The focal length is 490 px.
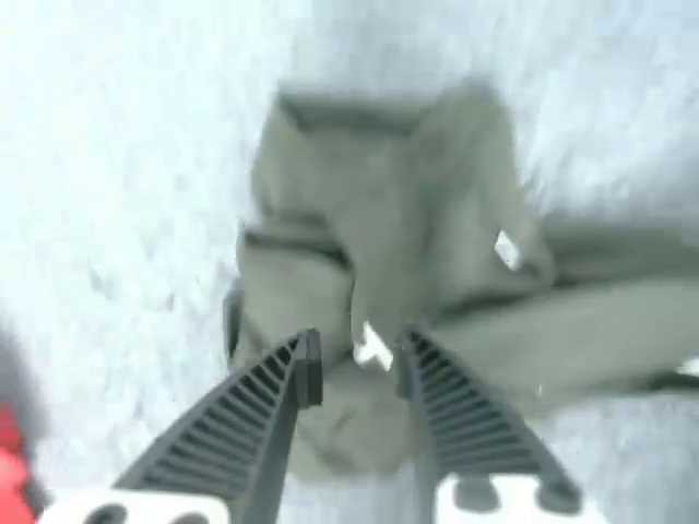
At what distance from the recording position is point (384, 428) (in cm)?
26.0

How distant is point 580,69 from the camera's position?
260 mm

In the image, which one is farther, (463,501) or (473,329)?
(473,329)

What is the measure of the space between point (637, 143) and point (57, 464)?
1.158 feet

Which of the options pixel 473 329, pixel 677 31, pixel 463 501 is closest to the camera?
pixel 463 501

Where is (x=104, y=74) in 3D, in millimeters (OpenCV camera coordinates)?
(-131, -102, 267)

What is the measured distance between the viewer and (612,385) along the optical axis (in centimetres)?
25.4

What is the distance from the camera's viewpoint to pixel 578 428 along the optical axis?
0.259 meters

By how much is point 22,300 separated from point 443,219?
0.231m

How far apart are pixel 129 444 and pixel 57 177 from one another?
0.149m

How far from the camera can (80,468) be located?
0.873 feet

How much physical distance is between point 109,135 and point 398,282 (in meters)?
0.174

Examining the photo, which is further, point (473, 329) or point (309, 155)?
point (309, 155)

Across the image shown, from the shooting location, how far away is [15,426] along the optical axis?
26.8cm

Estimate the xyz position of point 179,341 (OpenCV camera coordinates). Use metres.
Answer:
(-0.091, 0.042, 0.266)

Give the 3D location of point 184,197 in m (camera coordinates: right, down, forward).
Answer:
(-0.088, -0.036, 0.266)

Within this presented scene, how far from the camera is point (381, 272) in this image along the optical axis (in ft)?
0.822

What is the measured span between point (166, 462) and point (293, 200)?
19.1 centimetres

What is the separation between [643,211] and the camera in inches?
10.24

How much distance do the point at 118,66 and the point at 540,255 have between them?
0.244 metres

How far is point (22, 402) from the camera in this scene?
0.880 ft

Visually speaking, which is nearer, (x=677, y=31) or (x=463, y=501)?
(x=463, y=501)

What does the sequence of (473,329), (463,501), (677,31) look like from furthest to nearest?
(677,31), (473,329), (463,501)
